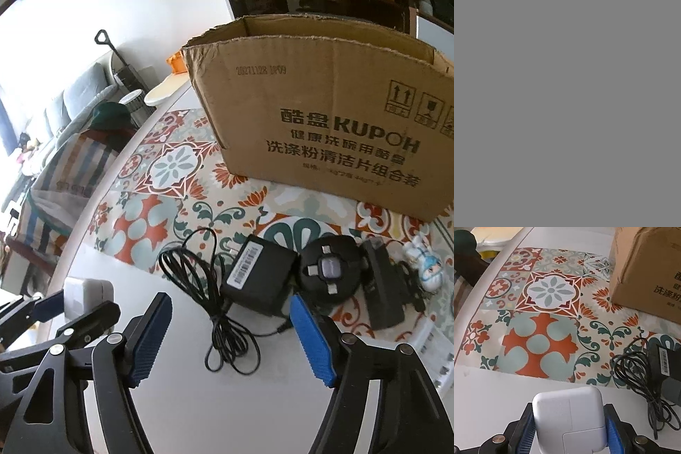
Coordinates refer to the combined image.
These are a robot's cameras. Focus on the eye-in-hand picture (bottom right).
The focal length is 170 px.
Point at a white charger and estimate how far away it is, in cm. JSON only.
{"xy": [569, 421], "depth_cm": 9.8}
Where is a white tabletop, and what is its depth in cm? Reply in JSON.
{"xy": [483, 398], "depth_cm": 17.0}
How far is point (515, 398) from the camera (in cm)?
17.5
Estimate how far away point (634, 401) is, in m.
0.185
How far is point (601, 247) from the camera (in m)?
0.332
